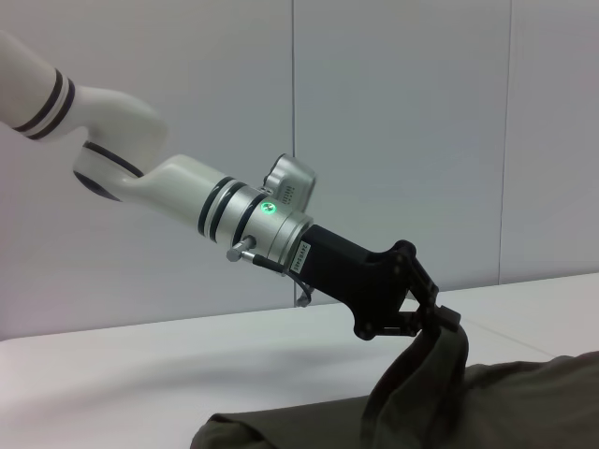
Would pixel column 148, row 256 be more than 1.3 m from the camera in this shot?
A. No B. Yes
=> A.
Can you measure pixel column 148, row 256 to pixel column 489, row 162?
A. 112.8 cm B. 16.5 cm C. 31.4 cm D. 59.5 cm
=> D.
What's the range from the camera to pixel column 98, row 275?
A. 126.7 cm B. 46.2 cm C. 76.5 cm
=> C.
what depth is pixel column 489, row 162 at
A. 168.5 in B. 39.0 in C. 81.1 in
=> B.
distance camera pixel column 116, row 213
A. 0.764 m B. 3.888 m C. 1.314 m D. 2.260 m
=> A.
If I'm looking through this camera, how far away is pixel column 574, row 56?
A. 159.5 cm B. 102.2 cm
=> B.
